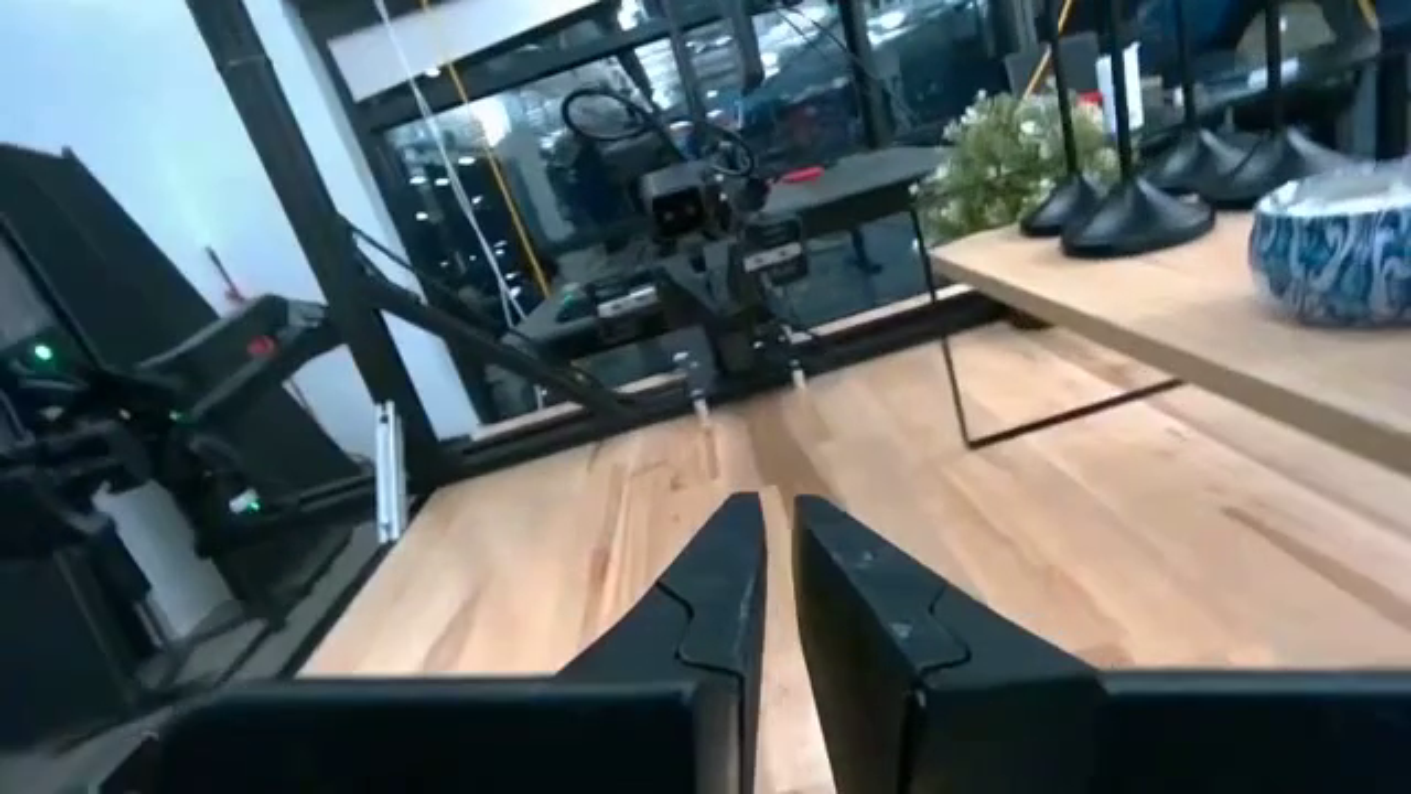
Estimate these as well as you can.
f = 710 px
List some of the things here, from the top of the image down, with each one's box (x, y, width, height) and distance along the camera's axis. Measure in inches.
- black stand: [1063, 0, 152, 258]; 13.4 in
- black stand: [1202, 0, 147, 210]; 14.0 in
- black stand: [1019, 0, 79, 236]; 16.2 in
- black stand: [1146, 0, 102, 194]; 16.4 in
- green potted plant: [917, 93, 203, 154]; 24.2 in
- blue white patterned bowl: [1250, 163, 161, 163]; 7.9 in
- wooden shelf: [933, 214, 478, 258]; 9.9 in

